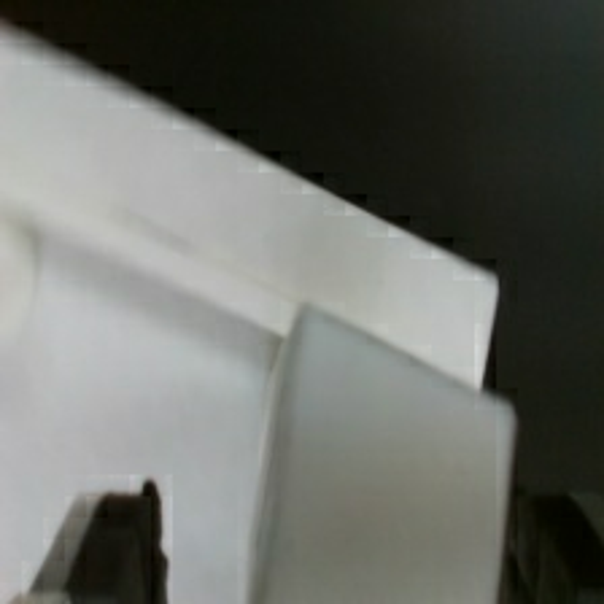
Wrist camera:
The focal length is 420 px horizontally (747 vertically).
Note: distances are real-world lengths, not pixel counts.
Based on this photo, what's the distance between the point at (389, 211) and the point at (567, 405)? 81 millimetres
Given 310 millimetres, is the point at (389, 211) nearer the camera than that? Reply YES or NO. YES
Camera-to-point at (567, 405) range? 163 millimetres
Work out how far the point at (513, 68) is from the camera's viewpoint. 149 millimetres
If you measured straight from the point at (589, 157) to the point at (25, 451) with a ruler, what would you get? 209 millimetres
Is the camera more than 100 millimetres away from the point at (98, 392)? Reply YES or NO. YES
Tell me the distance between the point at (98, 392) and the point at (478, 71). 147 millimetres
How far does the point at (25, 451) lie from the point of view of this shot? 151 millimetres
